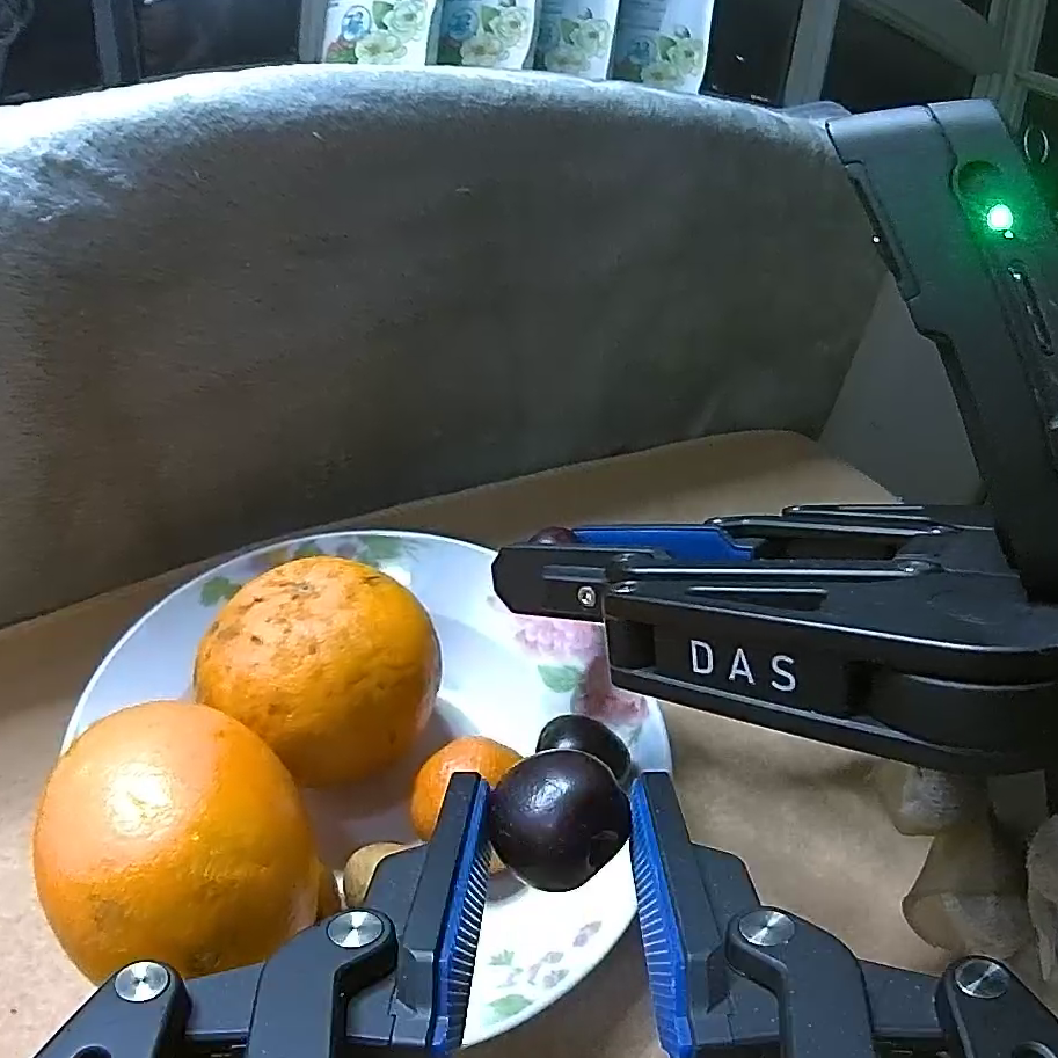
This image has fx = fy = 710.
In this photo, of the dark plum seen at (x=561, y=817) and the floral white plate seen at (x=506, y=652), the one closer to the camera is the dark plum.
